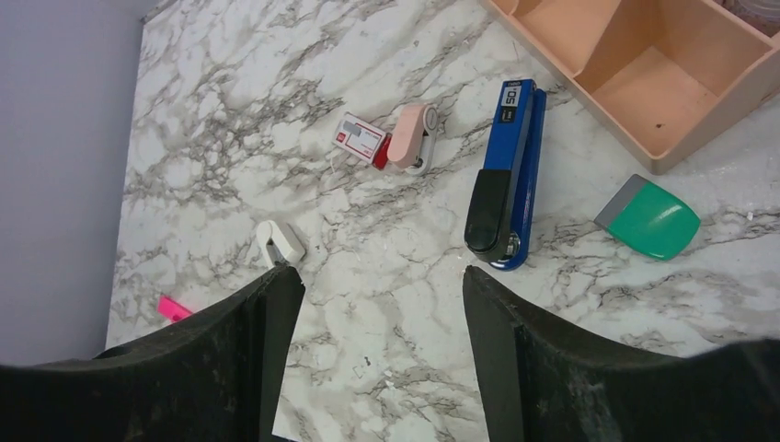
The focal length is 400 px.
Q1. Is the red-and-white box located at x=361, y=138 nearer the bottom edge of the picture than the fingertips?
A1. No.

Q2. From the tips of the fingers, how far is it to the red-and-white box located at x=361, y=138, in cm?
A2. The fingertips are 29.0 cm from the red-and-white box located at x=361, y=138.

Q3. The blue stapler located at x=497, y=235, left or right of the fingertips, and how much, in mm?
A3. Roughly 78 mm to the right for the blue stapler located at x=497, y=235.

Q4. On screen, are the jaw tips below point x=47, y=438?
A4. No.

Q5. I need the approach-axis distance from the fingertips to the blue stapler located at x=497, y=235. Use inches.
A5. 3.6 in forward.

